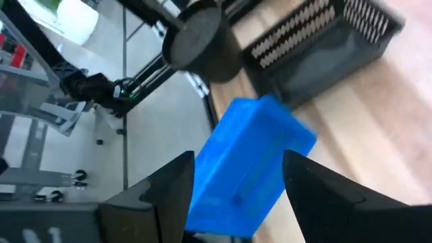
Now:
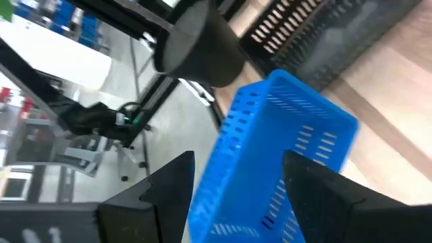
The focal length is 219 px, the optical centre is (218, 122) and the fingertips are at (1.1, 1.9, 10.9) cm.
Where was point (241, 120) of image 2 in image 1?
[234, 125]
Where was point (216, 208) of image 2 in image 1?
[205, 187]
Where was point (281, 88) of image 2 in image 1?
[268, 109]
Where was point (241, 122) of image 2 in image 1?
[233, 127]
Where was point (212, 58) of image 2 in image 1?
[215, 61]
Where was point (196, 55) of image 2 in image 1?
[203, 57]
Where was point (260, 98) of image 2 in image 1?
[250, 112]
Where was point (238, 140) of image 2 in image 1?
[231, 140]
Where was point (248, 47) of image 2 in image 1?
[247, 60]
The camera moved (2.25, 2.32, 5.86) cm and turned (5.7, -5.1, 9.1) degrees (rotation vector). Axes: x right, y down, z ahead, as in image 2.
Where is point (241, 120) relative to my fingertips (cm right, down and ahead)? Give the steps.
Match in image 1: (234, 125)
Lens distortion: small
Corrected for the turn = (234, 125) rotated by (-5.7, 5.1, -9.1) degrees = (256, 143)
Shift in y = 143 - 120 = 23 px
Pixels from centre = 143 - 122 = 21 px
Depth = (focal length · move down - pixels from centre · move ahead) / shift = (219 · 2.32 - 21 · 5.86) / 23 = (508.08 - 123.06) / 23 = 385.02 / 23 = 16.7 cm
Right of the camera = (x - centre x) · depth / focal length = (241 - 218) · 16.7 / 219 = 1.8 cm
Down from the camera = (y - centre y) · depth / focal length = (120 - 122) · 16.7 / 219 = -0.2 cm
From the fingertips = (right, down, depth) - fingertips = (1.8, -0.2, 16.7) - (1.1, 1.9, 10.9) = (0.7, -2.1, 5.8) cm
Between the fingers? no
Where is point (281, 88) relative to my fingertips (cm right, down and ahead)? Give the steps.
Match in image 1: (268, 109)
Lens distortion: small
Corrected for the turn = (268, 109) rotated by (-5.7, 5.1, -9.1) degrees = (288, 121)
Shift in y = 121 - 88 = 33 px
Pixels from centre = 121 - 122 = -1 px
Depth = (focal length · move down - pixels from centre · move ahead) / shift = (219 · 2.32 - (-1) · 5.86) / 33 = (508.08 - (-5.86)) / 33 = 513.94 / 33 = 15.6 cm
Right of the camera = (x - centre x) · depth / focal length = (281 - 218) · 15.6 / 219 = 4.5 cm
Down from the camera = (y - centre y) · depth / focal length = (88 - 122) · 15.6 / 219 = -2.4 cm
From the fingertips = (right, down, depth) - fingertips = (4.5, -2.4, 15.6) - (1.1, 1.9, 10.9) = (3.4, -4.3, 4.7) cm
Between the fingers? no
